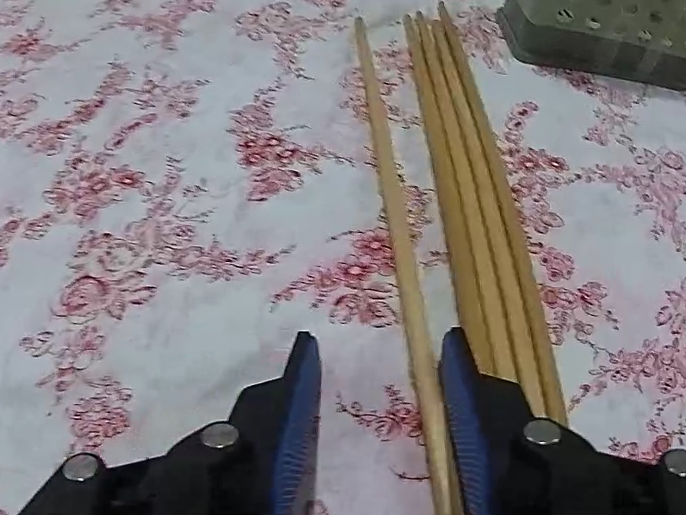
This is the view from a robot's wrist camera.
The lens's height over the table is one hundred thirty-one millimetres.
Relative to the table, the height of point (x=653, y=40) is thirty millimetres.
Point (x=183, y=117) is zero millimetres above the table.
